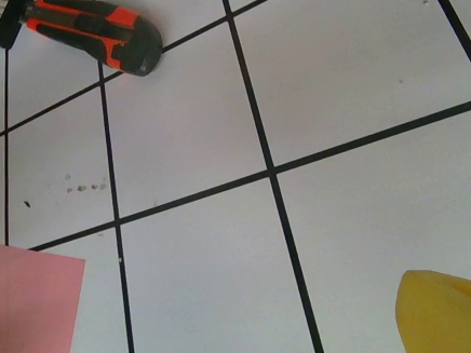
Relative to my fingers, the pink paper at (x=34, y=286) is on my left.
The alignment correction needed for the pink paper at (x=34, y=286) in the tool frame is 3.9 inches to the left and 5.4 inches down.
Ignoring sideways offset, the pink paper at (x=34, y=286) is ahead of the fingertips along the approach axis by 5.4 inches.
